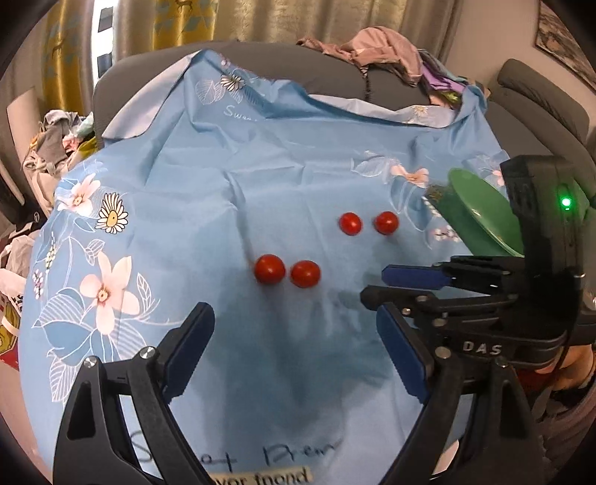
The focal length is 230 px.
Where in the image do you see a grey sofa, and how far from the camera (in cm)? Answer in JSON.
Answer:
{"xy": [335, 75], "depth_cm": 50.6}

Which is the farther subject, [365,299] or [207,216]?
[207,216]

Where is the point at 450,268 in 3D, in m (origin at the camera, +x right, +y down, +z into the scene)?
(0.121, 0.019, 0.152)

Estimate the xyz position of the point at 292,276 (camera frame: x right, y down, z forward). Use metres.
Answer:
(-0.006, 0.031, 0.216)

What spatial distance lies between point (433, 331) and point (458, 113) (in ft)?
2.644

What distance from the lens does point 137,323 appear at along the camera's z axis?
16.2 centimetres

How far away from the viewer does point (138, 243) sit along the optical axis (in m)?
0.212

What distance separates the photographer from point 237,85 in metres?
0.430

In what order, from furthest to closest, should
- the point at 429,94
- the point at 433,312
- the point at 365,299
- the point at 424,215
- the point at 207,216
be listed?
the point at 429,94 > the point at 424,215 > the point at 207,216 > the point at 365,299 > the point at 433,312

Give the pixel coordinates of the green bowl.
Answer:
(480, 220)

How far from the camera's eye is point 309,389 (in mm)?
154

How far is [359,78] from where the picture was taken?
534 mm

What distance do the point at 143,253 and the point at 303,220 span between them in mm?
195

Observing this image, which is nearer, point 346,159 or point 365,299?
point 365,299

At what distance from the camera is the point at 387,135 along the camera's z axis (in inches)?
21.19

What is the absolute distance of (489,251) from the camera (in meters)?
0.228

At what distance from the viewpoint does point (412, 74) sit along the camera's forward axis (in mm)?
508

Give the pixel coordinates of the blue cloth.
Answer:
[223, 168]

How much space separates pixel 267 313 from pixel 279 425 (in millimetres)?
98

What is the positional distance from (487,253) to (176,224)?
396mm
